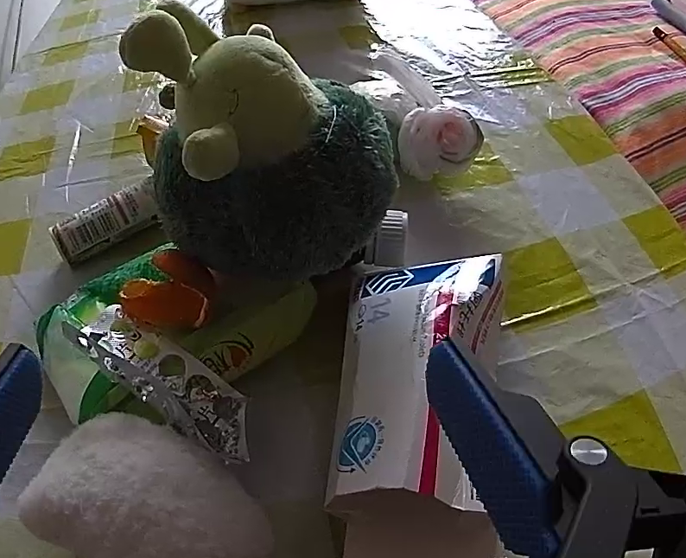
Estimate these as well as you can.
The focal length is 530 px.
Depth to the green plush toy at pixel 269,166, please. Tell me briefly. 197 mm, roughly.
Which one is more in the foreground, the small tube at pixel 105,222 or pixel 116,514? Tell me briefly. Should be pixel 116,514.
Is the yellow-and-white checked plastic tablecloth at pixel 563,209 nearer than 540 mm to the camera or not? yes
